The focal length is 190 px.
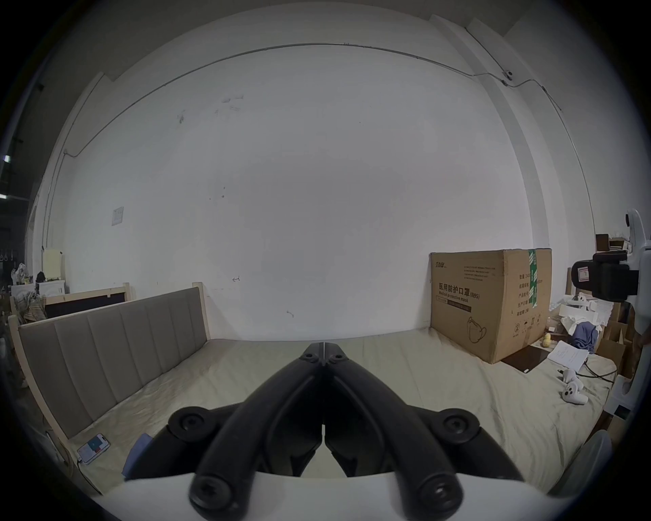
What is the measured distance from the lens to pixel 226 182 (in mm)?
1118

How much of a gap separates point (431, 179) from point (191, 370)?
1832 mm

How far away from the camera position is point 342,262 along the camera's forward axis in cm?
114.9

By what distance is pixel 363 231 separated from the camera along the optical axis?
115.1 cm

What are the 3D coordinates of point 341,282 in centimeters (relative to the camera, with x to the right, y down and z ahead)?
(9.5, 12.4, 115.0)

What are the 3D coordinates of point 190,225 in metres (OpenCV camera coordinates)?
(-0.940, -0.247, 1.110)

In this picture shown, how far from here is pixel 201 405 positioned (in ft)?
1.479

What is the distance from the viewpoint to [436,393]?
0.490 m

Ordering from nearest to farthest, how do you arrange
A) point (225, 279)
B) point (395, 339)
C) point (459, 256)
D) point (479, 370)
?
point (479, 370)
point (459, 256)
point (395, 339)
point (225, 279)

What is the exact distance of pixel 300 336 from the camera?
1.139 meters

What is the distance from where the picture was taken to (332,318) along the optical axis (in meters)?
1.146

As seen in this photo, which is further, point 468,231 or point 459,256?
point 468,231

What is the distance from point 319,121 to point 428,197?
92.3 cm

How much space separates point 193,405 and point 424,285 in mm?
1375

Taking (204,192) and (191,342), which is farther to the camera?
(204,192)

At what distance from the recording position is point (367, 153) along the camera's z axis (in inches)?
45.00

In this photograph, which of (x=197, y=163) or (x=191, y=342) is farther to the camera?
(x=197, y=163)

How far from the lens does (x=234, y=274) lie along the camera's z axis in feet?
3.697

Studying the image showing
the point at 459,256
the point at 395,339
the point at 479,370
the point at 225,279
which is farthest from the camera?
the point at 225,279

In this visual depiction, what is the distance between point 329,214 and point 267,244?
1.372 ft

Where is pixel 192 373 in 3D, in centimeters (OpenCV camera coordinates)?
(-60.7, 51.1, 64.5)

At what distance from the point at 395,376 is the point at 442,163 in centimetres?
142.4

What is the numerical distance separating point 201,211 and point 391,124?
4.909ft
